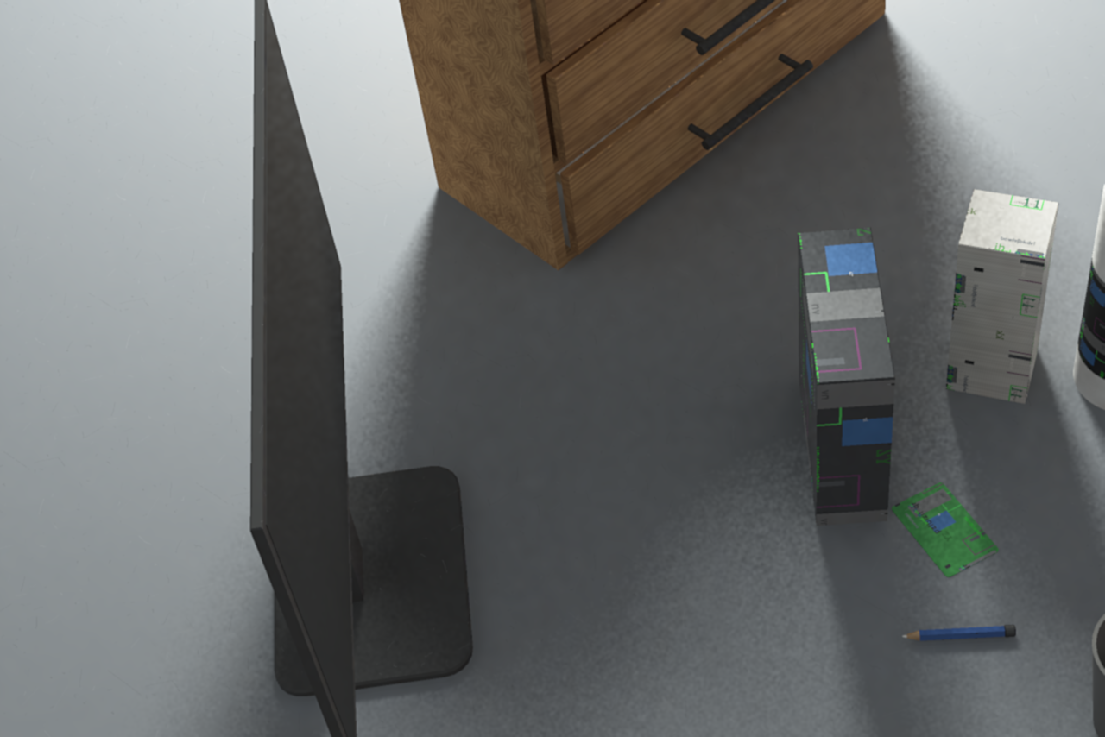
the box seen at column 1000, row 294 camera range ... 163 centimeters
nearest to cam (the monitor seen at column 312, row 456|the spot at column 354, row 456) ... the monitor seen at column 312, row 456
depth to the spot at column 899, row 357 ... 178 centimeters
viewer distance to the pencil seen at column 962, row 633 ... 157 centimeters
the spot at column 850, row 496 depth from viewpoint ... 163 centimeters
